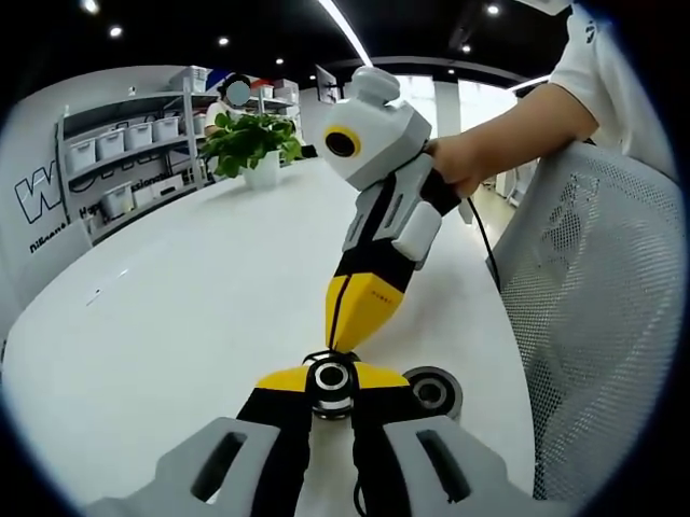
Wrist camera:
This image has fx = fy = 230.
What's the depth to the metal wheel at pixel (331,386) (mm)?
114 millimetres
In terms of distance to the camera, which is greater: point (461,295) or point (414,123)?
point (461,295)
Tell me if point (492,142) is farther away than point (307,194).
no
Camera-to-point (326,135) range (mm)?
145 millimetres
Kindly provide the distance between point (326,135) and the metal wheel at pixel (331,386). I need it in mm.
163 millimetres
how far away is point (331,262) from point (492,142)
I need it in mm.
221 millimetres
